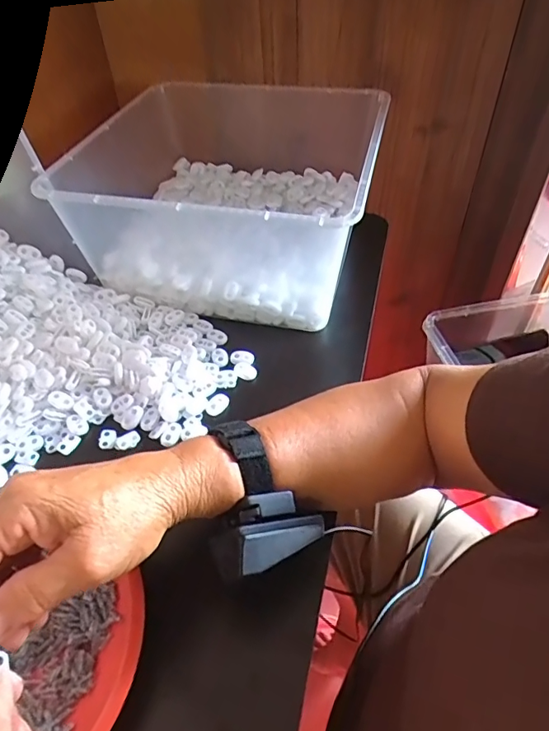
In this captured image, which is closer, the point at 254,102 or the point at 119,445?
the point at 119,445

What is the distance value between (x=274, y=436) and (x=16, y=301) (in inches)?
12.51

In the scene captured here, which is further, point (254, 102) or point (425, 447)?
point (254, 102)

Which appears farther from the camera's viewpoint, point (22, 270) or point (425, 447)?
point (22, 270)

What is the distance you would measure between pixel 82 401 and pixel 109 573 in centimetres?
22.6

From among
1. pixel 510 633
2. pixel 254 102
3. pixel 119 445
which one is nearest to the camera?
pixel 510 633

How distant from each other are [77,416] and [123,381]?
1.95 inches

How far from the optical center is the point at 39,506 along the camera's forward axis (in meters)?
0.238

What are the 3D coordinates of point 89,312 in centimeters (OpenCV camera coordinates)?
(-18.4, -5.3, 48.4)

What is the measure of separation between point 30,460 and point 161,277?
0.218m

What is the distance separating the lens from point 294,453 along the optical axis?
316mm

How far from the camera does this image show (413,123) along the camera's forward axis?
2.169 feet

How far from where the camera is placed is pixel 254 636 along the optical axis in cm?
31.9

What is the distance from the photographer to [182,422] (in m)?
0.424

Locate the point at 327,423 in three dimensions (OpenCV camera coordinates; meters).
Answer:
(0.036, 0.040, 0.333)

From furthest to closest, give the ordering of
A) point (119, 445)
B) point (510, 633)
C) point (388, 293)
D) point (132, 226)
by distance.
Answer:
point (388, 293), point (132, 226), point (119, 445), point (510, 633)

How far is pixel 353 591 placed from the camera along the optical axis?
54.6cm

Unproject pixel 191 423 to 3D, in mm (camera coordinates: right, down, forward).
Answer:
(-72, 50, 422)

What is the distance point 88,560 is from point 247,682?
14.2 centimetres

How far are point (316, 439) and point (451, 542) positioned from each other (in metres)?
0.295

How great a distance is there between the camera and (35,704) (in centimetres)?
28.4

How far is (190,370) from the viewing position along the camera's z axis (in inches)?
17.87

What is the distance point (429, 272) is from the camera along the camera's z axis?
936 millimetres
